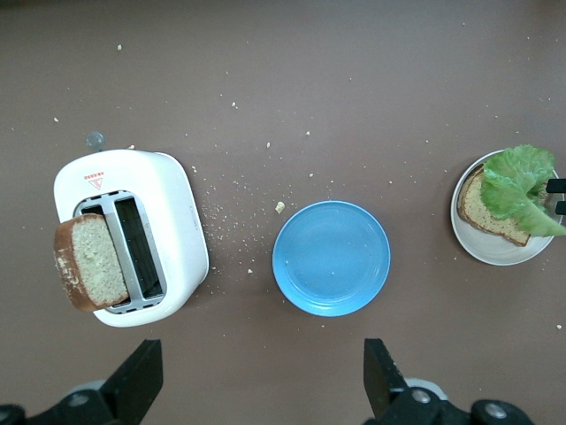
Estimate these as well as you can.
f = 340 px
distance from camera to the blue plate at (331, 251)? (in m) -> About 0.588 meters
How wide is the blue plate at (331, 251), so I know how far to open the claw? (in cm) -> About 19.7 centimeters
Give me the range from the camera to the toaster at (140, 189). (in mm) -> About 411 millimeters
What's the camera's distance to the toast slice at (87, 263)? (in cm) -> About 35.8 centimeters
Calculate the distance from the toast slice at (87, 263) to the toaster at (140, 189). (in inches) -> About 4.0 inches
